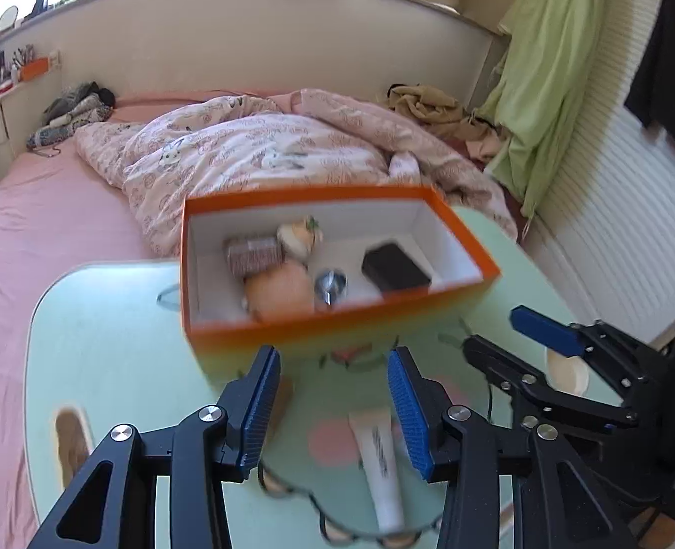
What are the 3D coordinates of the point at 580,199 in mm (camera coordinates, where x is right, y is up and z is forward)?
(668, 206, 627)

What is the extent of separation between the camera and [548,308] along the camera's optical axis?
0.320 metres

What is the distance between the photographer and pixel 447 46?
0.934 meters

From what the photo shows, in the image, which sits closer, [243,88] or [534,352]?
[534,352]

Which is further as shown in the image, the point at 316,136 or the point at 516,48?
the point at 516,48

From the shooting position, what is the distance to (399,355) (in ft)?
0.361

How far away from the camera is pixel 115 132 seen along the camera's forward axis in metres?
0.681

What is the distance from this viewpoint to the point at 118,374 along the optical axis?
179 mm

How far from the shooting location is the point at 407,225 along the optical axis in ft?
1.103

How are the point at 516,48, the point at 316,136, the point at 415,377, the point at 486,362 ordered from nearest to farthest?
the point at 415,377 → the point at 486,362 → the point at 316,136 → the point at 516,48

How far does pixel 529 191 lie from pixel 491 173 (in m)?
0.125

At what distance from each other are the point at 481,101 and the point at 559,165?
0.599 m

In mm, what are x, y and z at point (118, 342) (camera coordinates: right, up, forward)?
(-175, -54, 195)

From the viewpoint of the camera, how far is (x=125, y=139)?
0.671 meters

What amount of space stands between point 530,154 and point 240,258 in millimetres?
793

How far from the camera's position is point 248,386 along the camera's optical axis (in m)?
0.086

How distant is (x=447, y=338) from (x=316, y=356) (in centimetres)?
12.3
